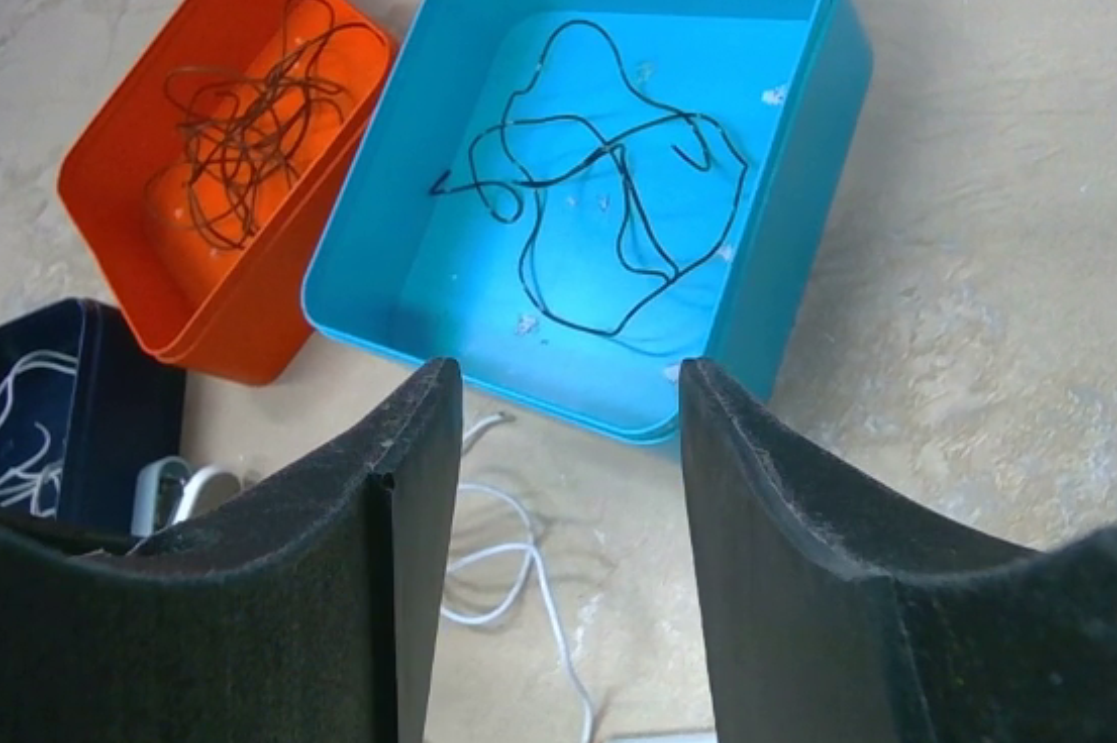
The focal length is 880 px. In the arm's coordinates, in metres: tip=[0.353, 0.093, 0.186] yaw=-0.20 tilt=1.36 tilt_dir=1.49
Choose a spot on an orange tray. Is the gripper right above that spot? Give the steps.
Orange tray: at (219, 326)
Going straight down, the gripper lands at: (834, 523)
Error right in the picture ≈ -0.251 m
Error up in the picture ≈ 0.100 m
Picture right, in the arm's axes = (cos(yaw), sin(yaw)) = (cos(-0.20), sin(-0.20)) = (0.980, -0.199)
Picture up, in the arm's axes = (-sin(yaw), cos(yaw)) = (0.199, 0.980)
Move = error right × picture right + error up × picture up = -0.251 × (0.980, -0.199) + 0.100 × (0.199, 0.980) = (-0.226, 0.148) m
New position = tip + move = (0.353, 0.093) + (-0.226, 0.148) = (0.127, 0.241) m
Distance to move = √((-0.226)² + 0.148²) = 0.270 m
Lined up (within 0.02 m)? 0.270 ≥ 0.02, so no
